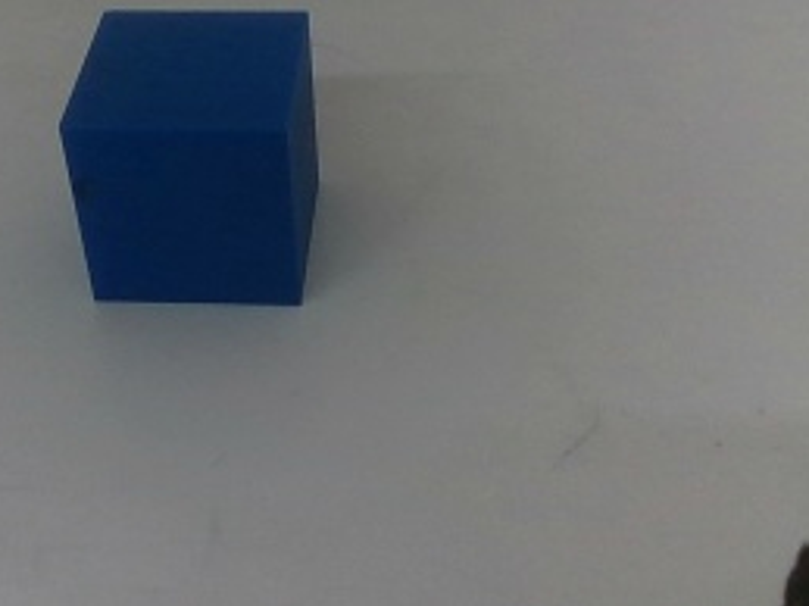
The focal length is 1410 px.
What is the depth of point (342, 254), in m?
0.35
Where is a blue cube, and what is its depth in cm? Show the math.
Position in the image: (192, 151)
Endpoints: (188, 14), (188, 301)
Apparent size = 301 − 14 = 287 px
Actual size ≈ 6.9 cm
Depth = focal length × actual size / apparent size = 1410 × 6.9 / 287 = 33.9 cm
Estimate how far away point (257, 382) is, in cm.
31.5
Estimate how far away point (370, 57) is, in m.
0.42
